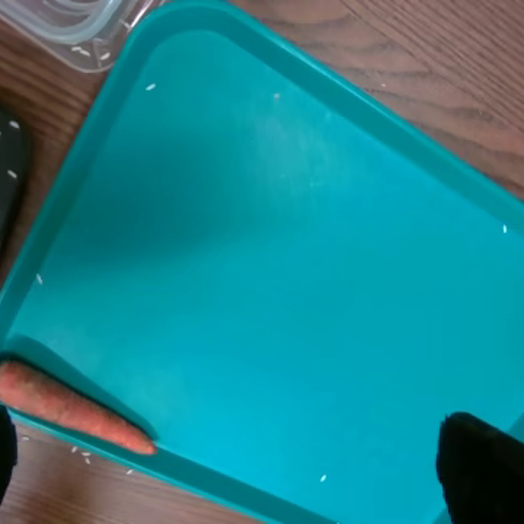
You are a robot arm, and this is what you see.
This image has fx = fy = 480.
1. Tapping the carrot on its right edge sends it which way, away from the centre or toward the centre of the image?
away from the centre
2. Which half of the photo, left or right, would you crop off to keep the carrot?
right
